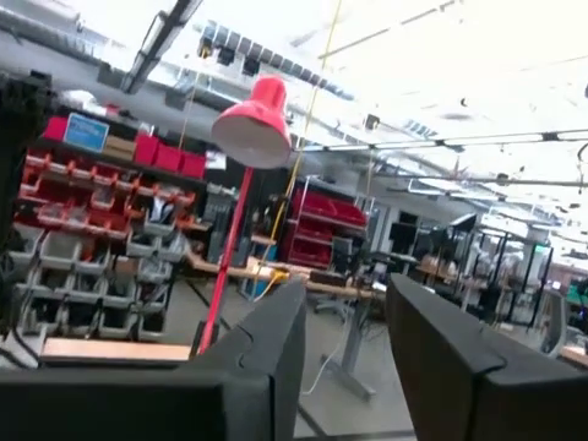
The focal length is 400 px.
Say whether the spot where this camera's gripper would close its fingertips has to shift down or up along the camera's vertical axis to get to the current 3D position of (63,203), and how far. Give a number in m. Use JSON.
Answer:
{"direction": "up", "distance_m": 0.102}

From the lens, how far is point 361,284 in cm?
279.8

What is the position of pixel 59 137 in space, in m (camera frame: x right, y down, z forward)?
(-1.119, -0.395, 1.908)

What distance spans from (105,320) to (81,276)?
26.7cm

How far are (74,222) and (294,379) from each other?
2192 mm

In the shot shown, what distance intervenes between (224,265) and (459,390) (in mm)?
625

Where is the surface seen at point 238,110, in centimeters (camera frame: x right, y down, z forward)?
(-8.1, -16.0, 57.9)

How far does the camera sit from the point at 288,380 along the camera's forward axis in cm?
7.2

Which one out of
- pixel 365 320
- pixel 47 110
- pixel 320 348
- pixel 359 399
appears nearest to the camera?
pixel 47 110

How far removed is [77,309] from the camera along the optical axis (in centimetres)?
202.8

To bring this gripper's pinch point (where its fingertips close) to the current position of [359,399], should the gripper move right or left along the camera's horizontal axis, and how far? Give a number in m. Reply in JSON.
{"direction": "right", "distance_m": 0.437}

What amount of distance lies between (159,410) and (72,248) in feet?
7.360

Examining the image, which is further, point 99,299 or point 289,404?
point 99,299

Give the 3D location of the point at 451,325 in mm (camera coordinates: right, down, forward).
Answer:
(29, 20, 73)

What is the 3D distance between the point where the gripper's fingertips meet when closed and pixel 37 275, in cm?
221.4

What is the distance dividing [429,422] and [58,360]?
0.683m

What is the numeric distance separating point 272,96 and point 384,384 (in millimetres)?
2921

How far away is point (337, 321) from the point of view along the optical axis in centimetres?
450.3

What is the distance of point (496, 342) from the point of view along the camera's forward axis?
6.6 cm

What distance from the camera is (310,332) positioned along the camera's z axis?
12.820 feet

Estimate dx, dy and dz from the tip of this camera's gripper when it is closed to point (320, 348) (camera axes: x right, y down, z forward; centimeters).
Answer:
(22.4, 112.3, 341.0)

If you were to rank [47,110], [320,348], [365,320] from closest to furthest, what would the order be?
[47,110]
[365,320]
[320,348]

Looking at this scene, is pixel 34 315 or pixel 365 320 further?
pixel 365 320

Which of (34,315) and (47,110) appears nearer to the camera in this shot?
(47,110)

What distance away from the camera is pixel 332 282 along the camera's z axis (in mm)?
2666

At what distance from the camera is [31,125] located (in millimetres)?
502

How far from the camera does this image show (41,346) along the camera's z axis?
63.0cm
